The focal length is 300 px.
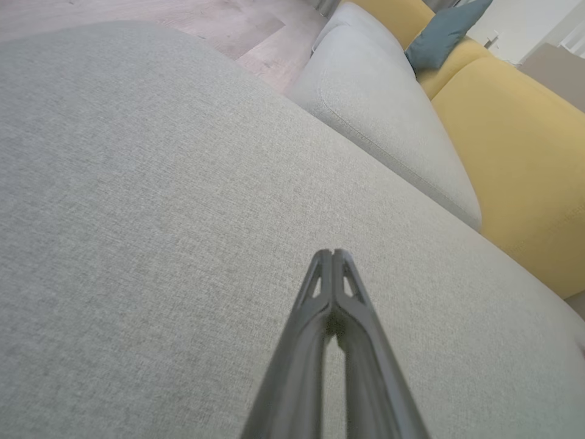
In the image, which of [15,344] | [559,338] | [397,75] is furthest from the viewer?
[397,75]

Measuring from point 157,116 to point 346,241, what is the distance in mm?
188

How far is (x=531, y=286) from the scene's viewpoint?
46.7cm

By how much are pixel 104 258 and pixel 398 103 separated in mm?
816

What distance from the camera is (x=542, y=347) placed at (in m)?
0.333

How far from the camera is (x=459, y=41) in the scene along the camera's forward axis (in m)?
1.558

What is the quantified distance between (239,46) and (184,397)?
5.167 feet

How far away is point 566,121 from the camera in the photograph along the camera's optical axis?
2.350 feet

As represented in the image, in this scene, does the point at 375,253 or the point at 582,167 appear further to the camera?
the point at 582,167

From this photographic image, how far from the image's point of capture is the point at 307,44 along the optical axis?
2116mm

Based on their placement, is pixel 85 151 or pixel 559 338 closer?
pixel 85 151

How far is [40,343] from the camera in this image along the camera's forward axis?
0.444 feet

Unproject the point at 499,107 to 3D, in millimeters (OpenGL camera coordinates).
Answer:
(729, 401, -972)

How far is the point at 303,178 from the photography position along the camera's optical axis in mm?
297

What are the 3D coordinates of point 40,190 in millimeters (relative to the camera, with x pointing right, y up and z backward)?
(-136, 16, -175)

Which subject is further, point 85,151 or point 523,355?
point 523,355

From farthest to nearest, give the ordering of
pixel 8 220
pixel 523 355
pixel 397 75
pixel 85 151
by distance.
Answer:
pixel 397 75 → pixel 523 355 → pixel 85 151 → pixel 8 220

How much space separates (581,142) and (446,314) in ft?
2.375

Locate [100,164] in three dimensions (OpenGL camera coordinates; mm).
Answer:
(-119, 34, -202)

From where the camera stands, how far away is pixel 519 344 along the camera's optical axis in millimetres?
309

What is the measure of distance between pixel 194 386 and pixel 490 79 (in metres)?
1.454

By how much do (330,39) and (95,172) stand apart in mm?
1161

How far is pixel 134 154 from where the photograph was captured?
0.219 metres
